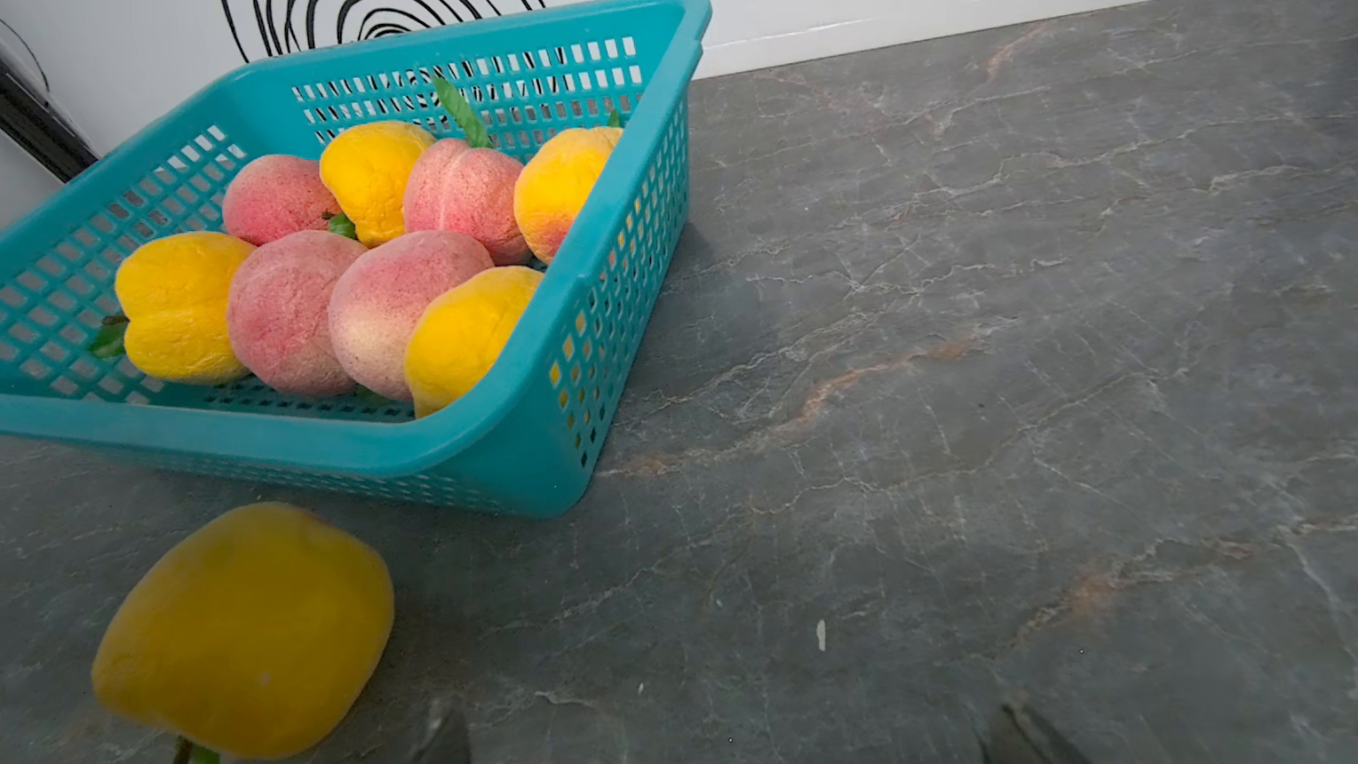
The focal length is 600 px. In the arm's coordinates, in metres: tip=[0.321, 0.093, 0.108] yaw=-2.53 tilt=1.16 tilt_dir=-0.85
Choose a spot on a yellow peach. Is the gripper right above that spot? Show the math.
Yellow peach: at (250, 628)
Where the gripper would land: (836, 758)
Error right in the image ≈ -0.164 m
Error up in the image ≈ 0.026 m
Image right, in the arm's axes = (cos(yaw), sin(yaw)) = (cos(-2.53), sin(-2.53)) = (-0.819, -0.574)
Image up, in the arm's axes = (-sin(yaw), cos(yaw)) = (0.574, -0.819)
Move = error right * image right + error up * image up = -0.164 * (-0.819, -0.574) + 0.026 * (0.574, -0.819) = (0.149, 0.073) m
New position = tip + move = (0.321, 0.093) + (0.149, 0.073) = (0.470, 0.166) m
Length of the move = sqrt(0.149^2 + 0.073^2) = 0.166 m
Lined up (within 0.02 m)? 0.166 >= 0.02, so no
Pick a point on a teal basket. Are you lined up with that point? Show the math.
Teal basket: at (170, 433)
Where the gripper would land: (836, 758)
Error right in the image ≈ -0.172 m
Error up in the image ≈ 0.065 m
Image right, in the arm's axes = (cos(yaw), sin(yaw)) = (cos(-2.53), sin(-2.53)) = (-0.819, -0.574)
Image up, in the arm's axes = (-sin(yaw), cos(yaw)) = (0.574, -0.819)
Move = error right * image right + error up * image up = -0.172 * (-0.819, -0.574) + 0.065 * (0.574, -0.819) = (0.178, 0.045) m
New position = tip + move = (0.321, 0.093) + (0.178, 0.045) = (0.499, 0.138) m
Length of the move = sqrt(0.178^2 + 0.045^2) = 0.184 m
Lined up (within 0.02 m)? 0.184 >= 0.02, so no
